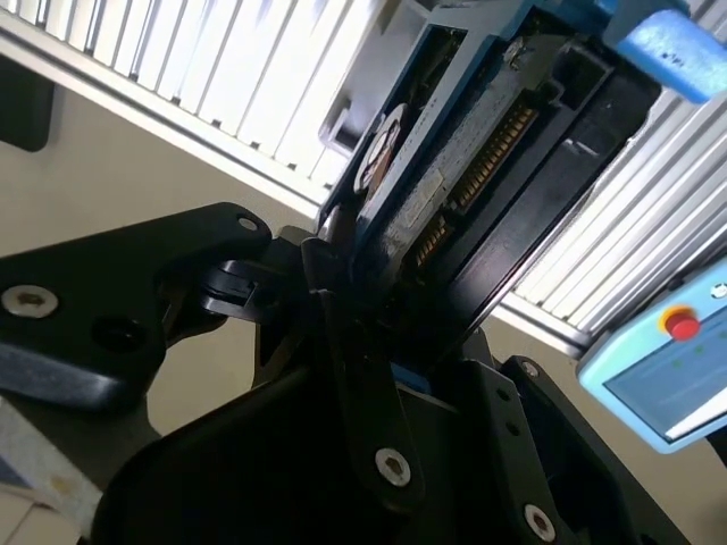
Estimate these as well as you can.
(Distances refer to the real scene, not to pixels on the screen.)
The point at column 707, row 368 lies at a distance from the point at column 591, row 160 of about 57.4 centimetres.
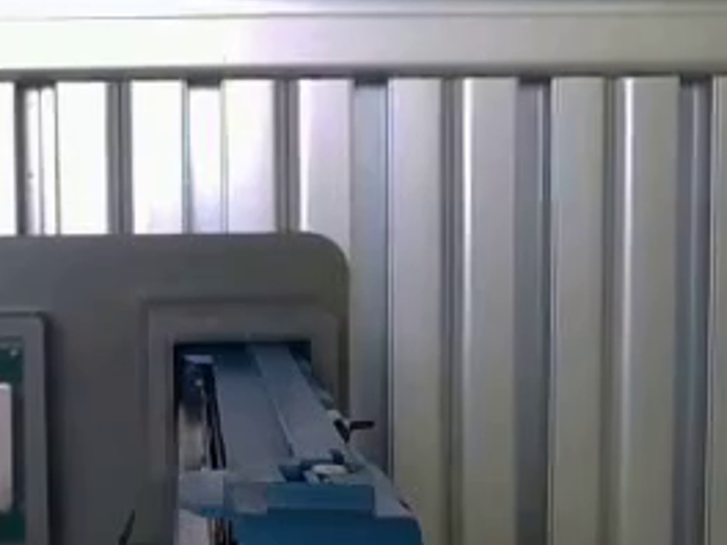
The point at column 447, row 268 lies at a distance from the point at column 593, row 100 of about 5.4 centimetres.
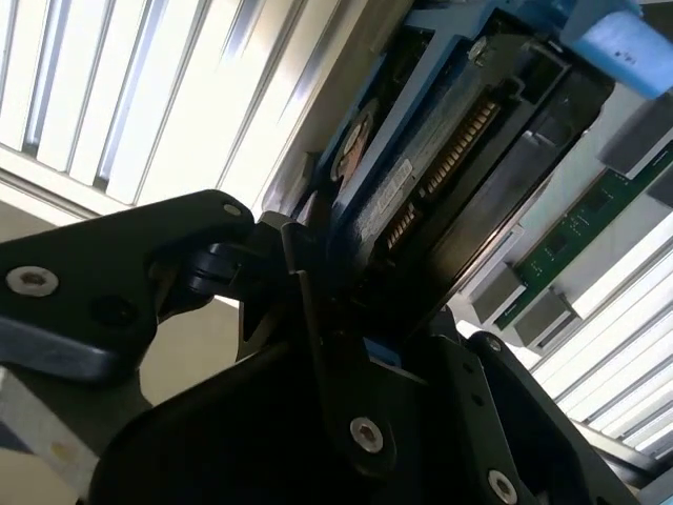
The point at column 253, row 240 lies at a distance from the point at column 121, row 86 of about 16.6 centimetres.
